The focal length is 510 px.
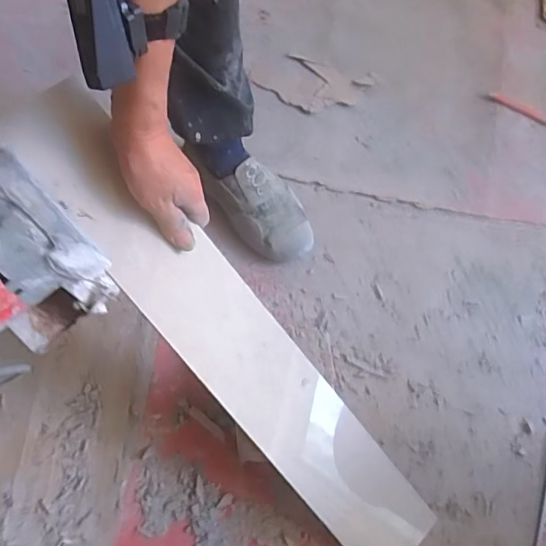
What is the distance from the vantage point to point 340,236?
0.730 meters

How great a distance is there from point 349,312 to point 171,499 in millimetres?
318

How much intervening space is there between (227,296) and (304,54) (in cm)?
55.6

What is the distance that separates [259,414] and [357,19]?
0.740 meters

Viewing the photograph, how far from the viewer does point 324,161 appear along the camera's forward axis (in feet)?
2.568

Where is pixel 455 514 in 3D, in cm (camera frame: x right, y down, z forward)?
(20.5, 27.2, 57.0)

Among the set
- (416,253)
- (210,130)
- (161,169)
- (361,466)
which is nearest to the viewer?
(161,169)

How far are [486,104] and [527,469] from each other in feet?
1.813

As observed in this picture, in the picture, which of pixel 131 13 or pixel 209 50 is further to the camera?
pixel 209 50

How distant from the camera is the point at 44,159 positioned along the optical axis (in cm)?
46.3

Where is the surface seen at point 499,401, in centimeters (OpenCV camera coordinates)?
(27.7, 15.8, 63.0)

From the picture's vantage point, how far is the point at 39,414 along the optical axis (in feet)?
1.907

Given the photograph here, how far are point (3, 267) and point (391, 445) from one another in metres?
0.457

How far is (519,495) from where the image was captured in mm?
582

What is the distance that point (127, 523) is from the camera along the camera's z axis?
53.5 centimetres

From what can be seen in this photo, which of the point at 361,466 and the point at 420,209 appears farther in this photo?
the point at 420,209

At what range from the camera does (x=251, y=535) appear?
0.544 metres

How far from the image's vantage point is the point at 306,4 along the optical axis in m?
0.941

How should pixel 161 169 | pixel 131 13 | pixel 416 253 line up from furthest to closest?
1. pixel 416 253
2. pixel 161 169
3. pixel 131 13

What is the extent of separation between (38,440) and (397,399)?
42.9 cm

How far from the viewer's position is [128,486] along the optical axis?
0.552 meters

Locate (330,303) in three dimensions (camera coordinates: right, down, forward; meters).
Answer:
(0.076, 0.041, 0.682)
